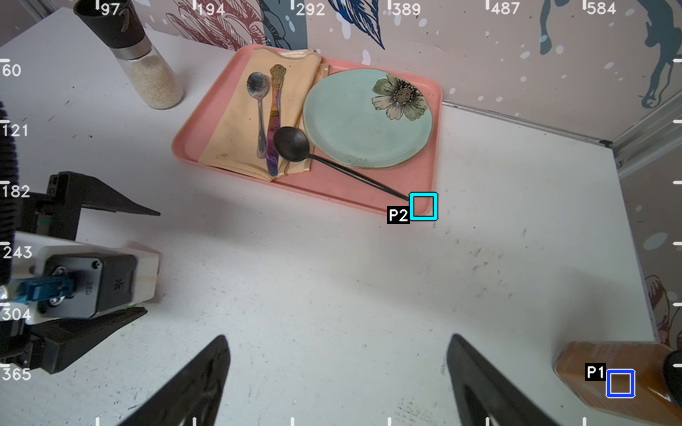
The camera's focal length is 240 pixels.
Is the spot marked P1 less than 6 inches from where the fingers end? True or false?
False.
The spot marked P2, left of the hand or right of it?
Right.
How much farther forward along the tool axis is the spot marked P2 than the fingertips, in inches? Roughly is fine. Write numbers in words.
Nine inches.
